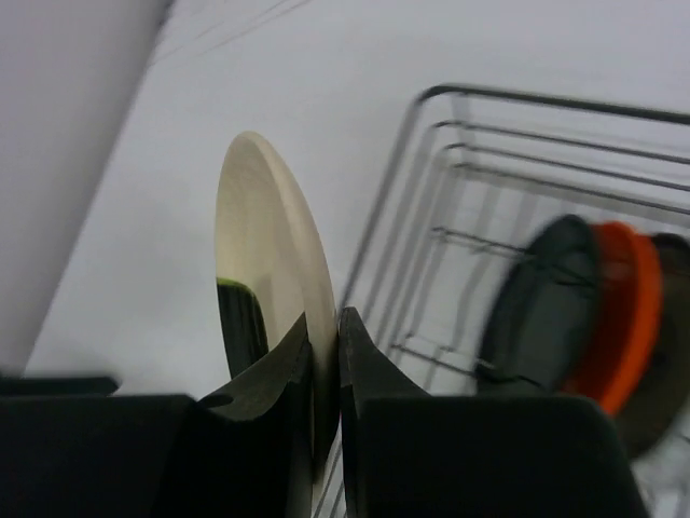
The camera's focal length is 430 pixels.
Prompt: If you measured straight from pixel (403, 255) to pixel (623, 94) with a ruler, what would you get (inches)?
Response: 9.5

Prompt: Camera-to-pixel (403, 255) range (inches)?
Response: 16.1

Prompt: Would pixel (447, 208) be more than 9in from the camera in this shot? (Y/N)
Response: Y

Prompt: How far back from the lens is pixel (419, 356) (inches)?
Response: 15.1

